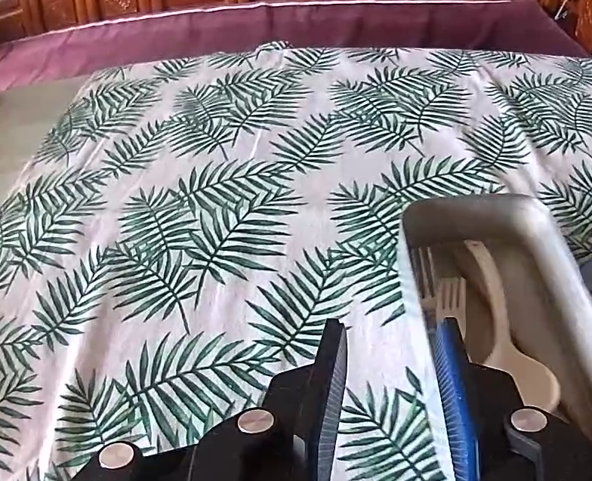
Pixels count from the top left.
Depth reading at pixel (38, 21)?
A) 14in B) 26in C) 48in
C
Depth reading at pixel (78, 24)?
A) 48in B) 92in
A
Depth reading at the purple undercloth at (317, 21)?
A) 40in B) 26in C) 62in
A
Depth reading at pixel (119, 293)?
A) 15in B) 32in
A
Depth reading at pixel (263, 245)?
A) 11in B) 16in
B
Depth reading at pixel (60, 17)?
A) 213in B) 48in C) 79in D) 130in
B
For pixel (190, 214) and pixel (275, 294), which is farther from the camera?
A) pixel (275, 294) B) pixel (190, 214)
B
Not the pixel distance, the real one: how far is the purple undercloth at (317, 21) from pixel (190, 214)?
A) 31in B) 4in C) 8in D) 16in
A
